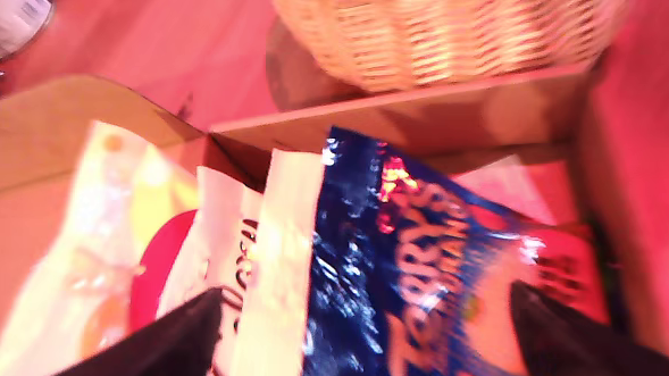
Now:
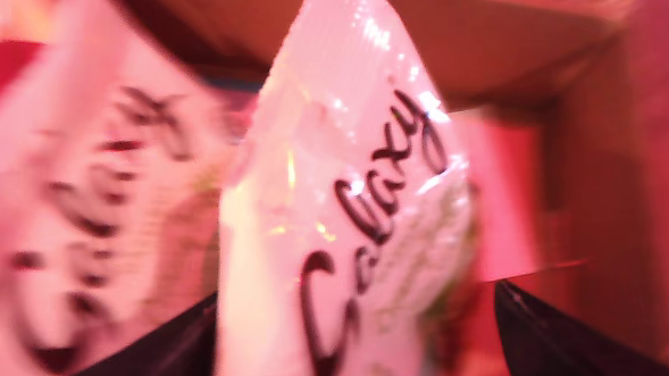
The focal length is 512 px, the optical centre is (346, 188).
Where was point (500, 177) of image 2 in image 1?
[539, 207]
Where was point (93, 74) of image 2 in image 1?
[227, 219]
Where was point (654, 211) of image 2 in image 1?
[638, 217]
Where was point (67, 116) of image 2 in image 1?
[217, 247]
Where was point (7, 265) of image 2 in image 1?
hidden
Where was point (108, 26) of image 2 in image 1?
[230, 188]
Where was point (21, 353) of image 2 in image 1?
out of view
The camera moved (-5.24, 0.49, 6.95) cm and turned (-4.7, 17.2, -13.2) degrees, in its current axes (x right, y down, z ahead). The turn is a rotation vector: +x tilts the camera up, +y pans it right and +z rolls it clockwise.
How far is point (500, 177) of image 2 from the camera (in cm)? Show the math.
Match in image 1: (539, 207)
Lens distortion: small
Corrected for the turn = (539, 207) rotated by (4.7, -17.2, 13.2) degrees = (374, 189)
Parallax in x = 374 - 500 = -126 px
Pixels from centre = 374 - 346 = 28 px
Depth = (focal length × move right - pixels from centre × move ahead) / parallax = (512 × (-5.24) - 28 × 6.95) / (-126) = (-2682.88 - 194.6) / (-126) = -2877.48 / (-126) = 22.8 cm
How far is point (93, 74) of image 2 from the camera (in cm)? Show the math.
Match in image 1: (227, 219)
Lens distortion: small
Corrected for the turn = (227, 219) rotated by (4.7, -17.2, 13.2) degrees = (49, 127)
Parallax in y = 127 - 74 = 53 px
Pixels from centre = 127 - 188 = -61 px
Depth = (focal length × move down - pixels from centre × move ahead) / parallax = (512 × 0.49 - (-61) × 6.95) / 53 = (250.88 - (-423.95)) / 53 = 674.83 / 53 = 12.7 cm
